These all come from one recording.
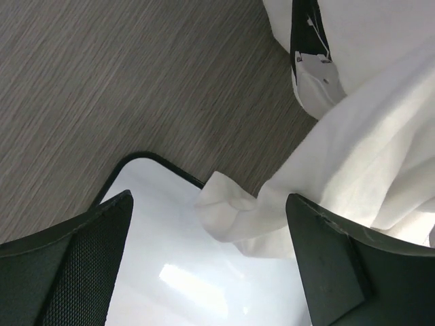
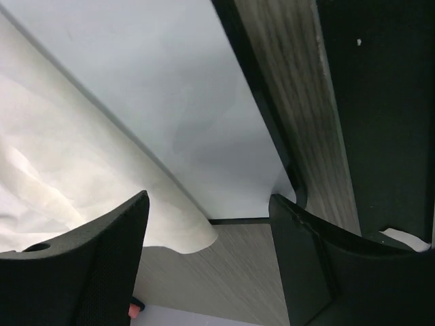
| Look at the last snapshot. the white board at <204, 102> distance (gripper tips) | 5.6 centimeters |
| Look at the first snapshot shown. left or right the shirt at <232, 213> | right |
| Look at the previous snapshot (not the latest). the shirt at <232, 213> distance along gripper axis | 2.1 centimeters |
